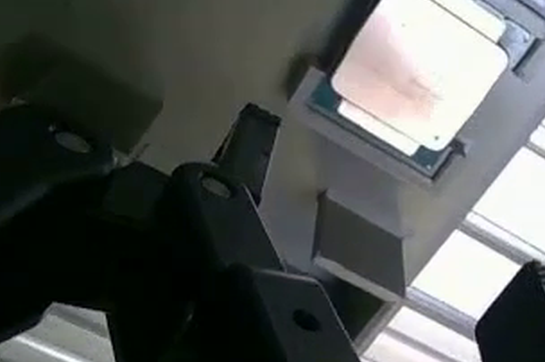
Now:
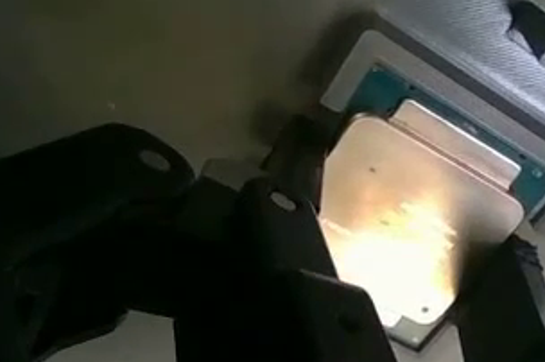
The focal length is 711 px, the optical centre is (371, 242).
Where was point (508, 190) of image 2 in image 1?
[497, 43]
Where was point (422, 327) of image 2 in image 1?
[435, 154]
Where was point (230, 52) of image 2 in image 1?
out of view
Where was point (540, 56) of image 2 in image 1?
out of view
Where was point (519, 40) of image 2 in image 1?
out of view
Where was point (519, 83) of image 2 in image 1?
out of view
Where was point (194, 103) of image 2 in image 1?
out of view
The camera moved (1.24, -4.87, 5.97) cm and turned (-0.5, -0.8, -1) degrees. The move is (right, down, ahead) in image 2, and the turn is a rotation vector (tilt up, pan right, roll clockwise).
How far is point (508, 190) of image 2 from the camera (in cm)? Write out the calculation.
In image 1: (497, 43)
Lens distortion: small
Without the rotation = (497, 43) rotated by (0.5, 0.8, 1) degrees = (511, 38)
Disparity in y = 38 − 190 = -152 px
Pixels from centre = 38 − 242 = -204 px
Depth = (focal length × move down − pixels from centre × move ahead) ÷ disparity = (711 × (-4.87) − (-204) × 5.97) ÷ (-152) = (-3462.57 − (-1217.88)) ÷ (-152) = -2244.69 ÷ (-152) = 14.8 cm
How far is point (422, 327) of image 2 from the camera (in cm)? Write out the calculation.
In image 1: (435, 154)
Lens distortion: small
Without the rotation = (435, 154) rotated by (0.5, 0.8, 1) degrees = (447, 149)
Disparity in y = 149 − 327 = -178 px
Pixels from centre = 149 − 242 = -93 px
Depth = (focal length × move down − pixels from centre × move ahead) ÷ disparity = (711 × (-4.87) − (-93) × 5.97) ÷ (-178) = (-3462.57 − (-555.21)) ÷ (-178) = -2907.36 ÷ (-178) = 16.3 cm
